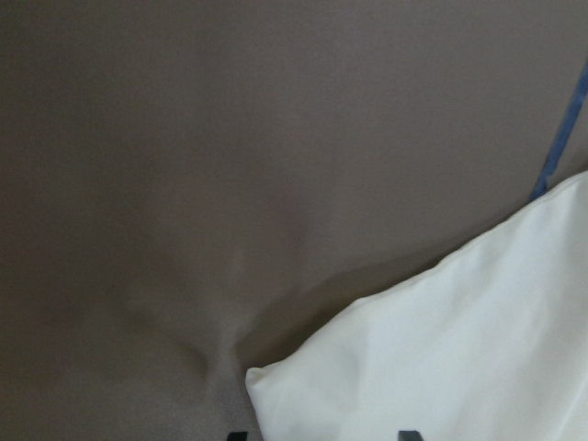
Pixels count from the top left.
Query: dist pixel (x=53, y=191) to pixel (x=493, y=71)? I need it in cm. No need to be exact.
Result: 20
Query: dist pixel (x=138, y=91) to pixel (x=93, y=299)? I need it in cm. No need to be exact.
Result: 8
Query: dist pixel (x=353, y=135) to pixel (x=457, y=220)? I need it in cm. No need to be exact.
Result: 7
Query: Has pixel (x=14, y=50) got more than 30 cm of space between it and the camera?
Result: no
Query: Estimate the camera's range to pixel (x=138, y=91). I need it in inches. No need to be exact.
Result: 6
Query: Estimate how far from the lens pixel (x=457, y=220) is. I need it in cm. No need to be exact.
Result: 21
